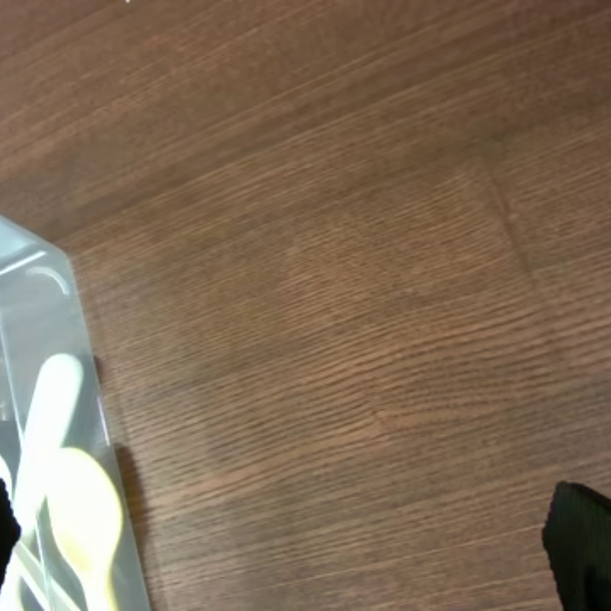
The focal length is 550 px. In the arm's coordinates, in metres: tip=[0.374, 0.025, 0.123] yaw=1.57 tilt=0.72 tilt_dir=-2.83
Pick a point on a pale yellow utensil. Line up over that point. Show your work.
Pale yellow utensil: at (82, 493)
Going straight down, the gripper lands at: (368, 470)
Gap right in the picture ≈ -0.130 m
Gap up in the picture ≈ -0.012 m
Picture right, in the arm's axes = (cos(yaw), sin(yaw)) = (cos(1.57), sin(1.57)) = (0.001, 1.000)
Picture up, in the arm's axes = (-sin(yaw), cos(yaw)) = (-1.000, 0.001)
Move = gap right × picture right + gap up × picture up = -0.130 × (0.001, 1.000) + (-0.012) × (-1.000, 0.001) = (0.012, -0.130) m
Goal = tip + move = (0.374, 0.025) + (0.012, -0.130) = (0.386, -0.105) m
Distance to move = √(0.012² + (-0.130)²) = 0.131 m
Lined up before moving (within 0.02 m)? 0.131 ≥ 0.02, so no
